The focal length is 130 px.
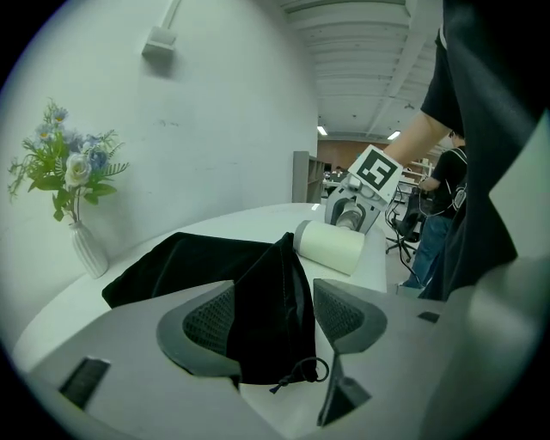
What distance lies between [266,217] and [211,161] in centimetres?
29.3

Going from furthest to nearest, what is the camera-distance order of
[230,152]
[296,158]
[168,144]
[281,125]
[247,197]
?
[296,158], [281,125], [247,197], [230,152], [168,144]

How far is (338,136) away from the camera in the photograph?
3.952m

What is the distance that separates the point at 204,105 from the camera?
33.2 centimetres

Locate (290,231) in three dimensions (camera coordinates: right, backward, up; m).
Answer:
(0.045, -0.351, -0.035)

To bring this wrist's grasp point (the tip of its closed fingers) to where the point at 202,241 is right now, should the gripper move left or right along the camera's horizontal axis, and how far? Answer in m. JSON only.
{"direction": "left", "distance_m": 0.176}

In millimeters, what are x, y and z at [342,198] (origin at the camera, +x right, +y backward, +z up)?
(147, -257, 44)

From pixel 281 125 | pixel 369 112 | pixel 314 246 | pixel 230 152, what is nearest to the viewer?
pixel 314 246

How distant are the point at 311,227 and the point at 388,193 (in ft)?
0.488

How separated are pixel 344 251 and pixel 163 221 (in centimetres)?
46.6

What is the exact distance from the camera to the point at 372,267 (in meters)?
0.211

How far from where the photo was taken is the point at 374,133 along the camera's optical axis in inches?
135.04

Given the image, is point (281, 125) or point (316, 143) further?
point (316, 143)

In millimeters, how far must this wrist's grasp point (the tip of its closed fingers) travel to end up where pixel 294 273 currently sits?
96

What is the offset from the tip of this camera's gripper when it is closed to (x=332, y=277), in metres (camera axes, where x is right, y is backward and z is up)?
(0.090, -0.086, -0.044)

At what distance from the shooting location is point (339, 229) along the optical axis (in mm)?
219

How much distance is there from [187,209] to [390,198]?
1.737ft

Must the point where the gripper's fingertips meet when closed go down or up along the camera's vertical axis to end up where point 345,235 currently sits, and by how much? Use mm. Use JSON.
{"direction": "up", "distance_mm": 24}

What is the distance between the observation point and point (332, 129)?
12.946ft

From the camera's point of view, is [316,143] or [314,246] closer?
[314,246]

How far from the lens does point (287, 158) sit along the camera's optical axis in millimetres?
964

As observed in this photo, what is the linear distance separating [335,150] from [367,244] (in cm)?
504.3

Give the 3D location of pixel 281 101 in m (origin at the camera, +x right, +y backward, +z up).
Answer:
(0.054, -0.725, 0.817)

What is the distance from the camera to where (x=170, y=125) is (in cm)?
27.0

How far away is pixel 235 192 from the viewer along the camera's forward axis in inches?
22.53

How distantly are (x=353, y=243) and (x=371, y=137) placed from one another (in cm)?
559.3

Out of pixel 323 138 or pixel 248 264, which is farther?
pixel 323 138
